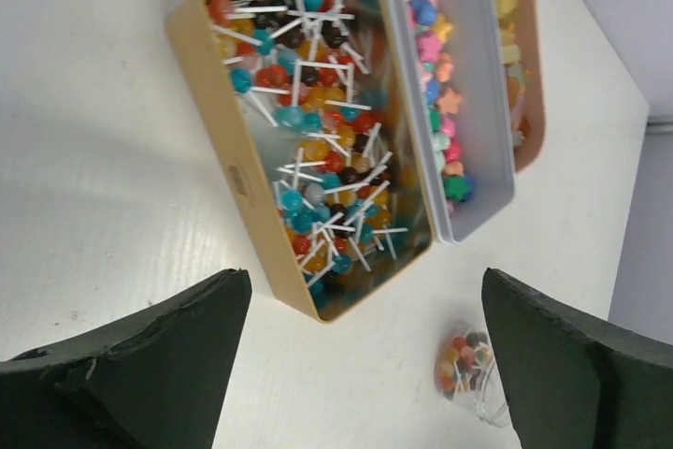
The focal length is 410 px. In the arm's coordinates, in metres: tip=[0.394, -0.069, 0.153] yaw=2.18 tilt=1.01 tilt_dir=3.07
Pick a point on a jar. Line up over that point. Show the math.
Jar: pixel (467, 373)
Where the gripper would land: (209, 234)
Gap right in the picture ≈ 0.239 m
Gap up in the picture ≈ -0.168 m
Picture right, in the arm's axes = (cos(yaw), sin(yaw)) = (cos(2.18), sin(2.18)) = (-0.572, 0.820)
Picture up, in the arm's axes = (-sin(yaw), cos(yaw)) = (-0.820, -0.572)
Move = gap right × picture right + gap up × picture up = 0.239 × (-0.572, 0.820) + (-0.168) × (-0.820, -0.572) = (0.001, 0.292) m
New position = tip + move = (0.394, -0.069) + (0.001, 0.292) = (0.395, 0.223) m
Distance to move = √(0.001² + 0.292²) = 0.292 m
Lined up before the move (within 0.02 m)? 0.292 ≥ 0.02, so no
